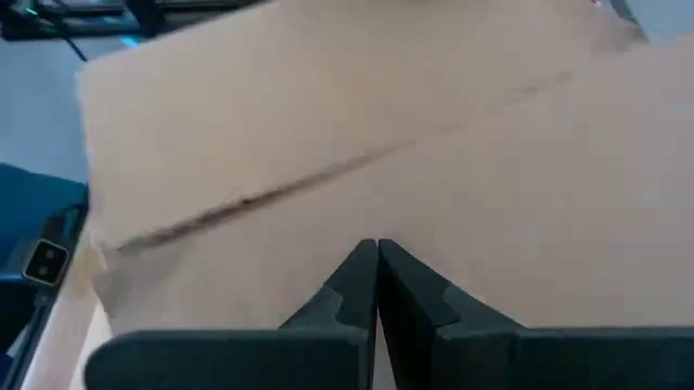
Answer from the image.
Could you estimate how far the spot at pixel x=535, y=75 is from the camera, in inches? 6.6 in
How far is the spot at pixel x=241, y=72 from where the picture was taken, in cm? 17.8 cm
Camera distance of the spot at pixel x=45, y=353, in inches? 14.1 in
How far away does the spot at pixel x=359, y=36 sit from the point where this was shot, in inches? 7.5 in
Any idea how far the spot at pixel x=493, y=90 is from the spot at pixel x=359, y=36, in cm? 7.7 cm
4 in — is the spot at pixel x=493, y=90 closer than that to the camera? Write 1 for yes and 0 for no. 0
